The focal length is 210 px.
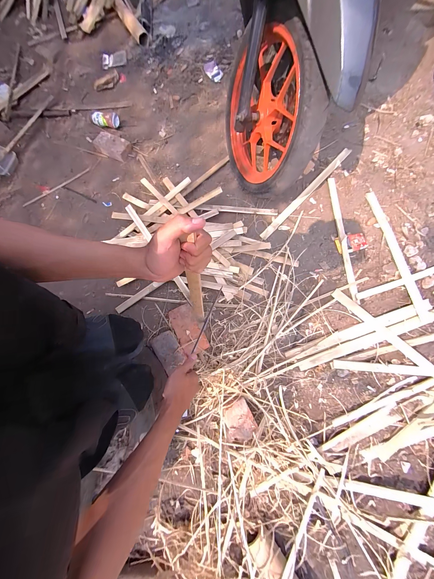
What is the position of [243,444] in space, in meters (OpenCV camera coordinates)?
(0.083, 0.489, 0.673)

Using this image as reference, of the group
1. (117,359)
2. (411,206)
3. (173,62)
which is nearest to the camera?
(117,359)

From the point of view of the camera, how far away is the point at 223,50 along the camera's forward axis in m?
1.066

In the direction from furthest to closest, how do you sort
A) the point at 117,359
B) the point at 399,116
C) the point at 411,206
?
the point at 399,116, the point at 411,206, the point at 117,359

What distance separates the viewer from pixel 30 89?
1132mm

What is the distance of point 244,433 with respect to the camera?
0.645m

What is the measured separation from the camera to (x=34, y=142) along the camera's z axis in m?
1.061

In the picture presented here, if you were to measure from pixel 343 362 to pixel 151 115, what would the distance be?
133.4 cm

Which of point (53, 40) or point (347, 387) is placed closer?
point (347, 387)

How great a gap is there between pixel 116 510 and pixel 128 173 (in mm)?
1092

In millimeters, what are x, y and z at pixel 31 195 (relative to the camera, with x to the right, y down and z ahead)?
(-864, -439, 994)

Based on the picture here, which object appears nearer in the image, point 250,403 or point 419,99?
point 250,403

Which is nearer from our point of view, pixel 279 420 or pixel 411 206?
pixel 279 420

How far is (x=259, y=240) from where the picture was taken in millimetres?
845

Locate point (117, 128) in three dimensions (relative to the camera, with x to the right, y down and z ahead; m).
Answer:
(-0.468, -0.759, 1.005)

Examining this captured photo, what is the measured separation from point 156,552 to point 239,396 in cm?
46.5

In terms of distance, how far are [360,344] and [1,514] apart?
2.859ft

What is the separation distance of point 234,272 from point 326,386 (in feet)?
1.642

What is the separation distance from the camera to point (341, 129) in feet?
3.088

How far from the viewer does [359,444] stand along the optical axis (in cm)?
67.5

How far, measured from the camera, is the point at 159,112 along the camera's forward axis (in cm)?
101.5

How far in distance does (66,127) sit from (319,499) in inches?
72.12

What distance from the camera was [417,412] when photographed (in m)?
0.678
